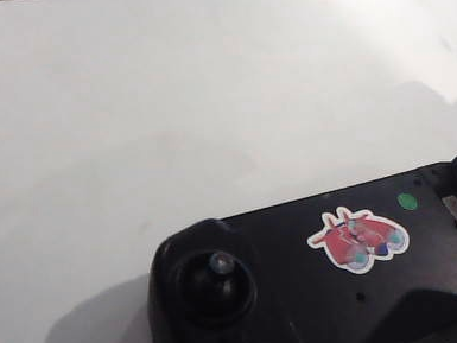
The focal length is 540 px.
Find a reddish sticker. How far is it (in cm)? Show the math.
Location: (359, 237)
Endpoints: (325, 226), (393, 256)
Span in pixels = sqrt((393 - 325)**2 + (256 - 226)**2) = 74 px
Actual span ~ 3.5 cm
Distance from the camera = focal length * actual span / span in pixels = 540 * 3.5 / 74 = 25.5 cm
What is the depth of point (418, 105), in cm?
36.5
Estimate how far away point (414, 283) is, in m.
0.245
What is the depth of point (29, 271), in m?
0.235
